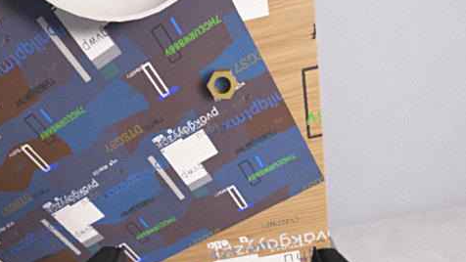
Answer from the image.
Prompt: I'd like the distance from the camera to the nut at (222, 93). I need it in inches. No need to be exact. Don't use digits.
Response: Thirteen inches.

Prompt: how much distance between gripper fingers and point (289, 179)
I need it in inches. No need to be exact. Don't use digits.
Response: Eleven inches.

